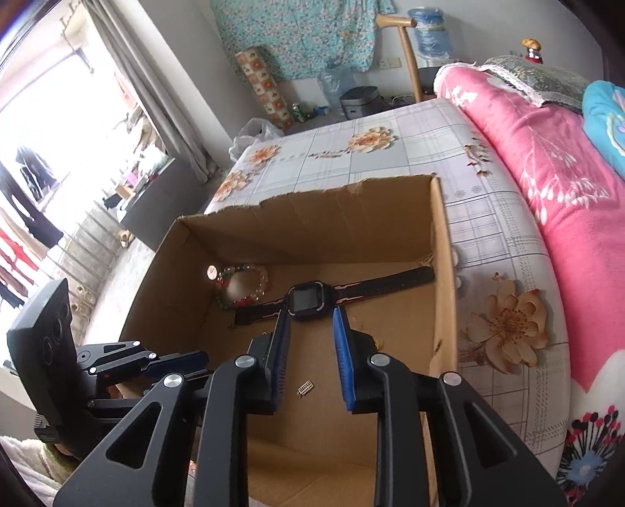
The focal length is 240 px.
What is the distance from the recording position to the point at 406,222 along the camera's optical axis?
199 mm

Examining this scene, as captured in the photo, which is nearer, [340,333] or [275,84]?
[340,333]

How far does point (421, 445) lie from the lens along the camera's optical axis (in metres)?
0.041

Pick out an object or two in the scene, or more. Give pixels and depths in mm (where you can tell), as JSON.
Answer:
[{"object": "pink blanket", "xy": [546, 175]}, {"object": "floral plaid sheet", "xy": [391, 156], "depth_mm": 368}, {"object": "watch", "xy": [306, 298], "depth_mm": 253}, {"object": "bracelet", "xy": [258, 269]}]

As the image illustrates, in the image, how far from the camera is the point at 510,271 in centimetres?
17.6

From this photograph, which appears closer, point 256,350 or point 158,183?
point 256,350

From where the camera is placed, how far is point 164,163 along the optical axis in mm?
1342

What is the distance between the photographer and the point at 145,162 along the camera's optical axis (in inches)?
52.79

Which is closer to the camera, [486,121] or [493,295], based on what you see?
[493,295]

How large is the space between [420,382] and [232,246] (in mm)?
278

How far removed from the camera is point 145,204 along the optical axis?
1234 mm

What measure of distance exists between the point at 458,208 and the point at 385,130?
0.272m

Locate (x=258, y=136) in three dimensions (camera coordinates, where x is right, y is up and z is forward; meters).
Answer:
(-0.369, 0.876, 1.546)

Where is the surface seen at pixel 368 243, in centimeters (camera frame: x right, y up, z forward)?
(5.9, 1.4, 23.6)

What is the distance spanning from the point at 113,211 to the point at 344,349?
271.7 cm

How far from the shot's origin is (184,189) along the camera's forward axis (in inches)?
57.17

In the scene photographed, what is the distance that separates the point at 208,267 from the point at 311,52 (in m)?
1.906

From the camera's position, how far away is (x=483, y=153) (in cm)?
26.9
